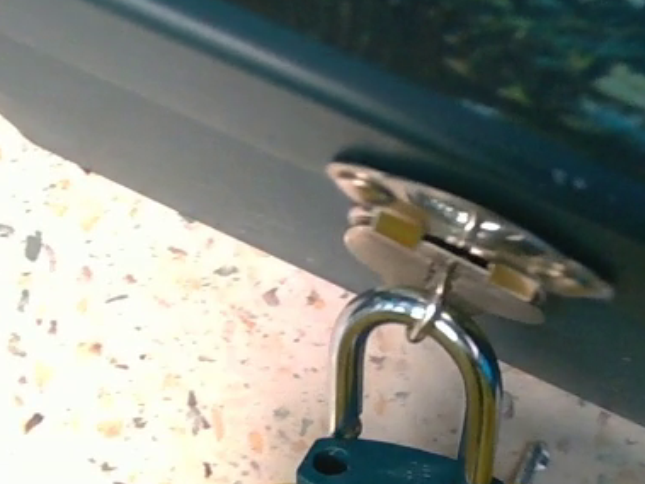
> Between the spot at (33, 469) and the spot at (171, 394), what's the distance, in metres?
0.024
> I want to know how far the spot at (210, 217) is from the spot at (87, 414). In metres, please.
0.038
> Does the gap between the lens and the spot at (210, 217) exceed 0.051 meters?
Yes.
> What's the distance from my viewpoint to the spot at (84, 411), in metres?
0.111
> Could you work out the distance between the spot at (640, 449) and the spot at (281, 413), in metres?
0.060
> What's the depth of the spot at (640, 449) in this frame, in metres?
0.104
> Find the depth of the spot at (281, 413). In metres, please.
0.109
